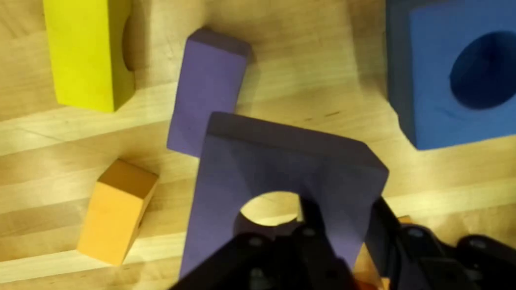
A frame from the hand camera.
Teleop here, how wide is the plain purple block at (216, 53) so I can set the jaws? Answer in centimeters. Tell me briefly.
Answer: The real-world width of the plain purple block at (216, 53) is close to 3.7 centimeters.
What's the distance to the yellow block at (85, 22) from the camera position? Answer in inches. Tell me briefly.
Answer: The range from the camera to the yellow block at (85, 22) is 8.1 inches.
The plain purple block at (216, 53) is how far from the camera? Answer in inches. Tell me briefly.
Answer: In camera coordinates, the plain purple block at (216, 53) has a depth of 8.4 inches.
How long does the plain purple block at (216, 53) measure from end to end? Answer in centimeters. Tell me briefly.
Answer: End to end, the plain purple block at (216, 53) spans about 8.1 centimeters.
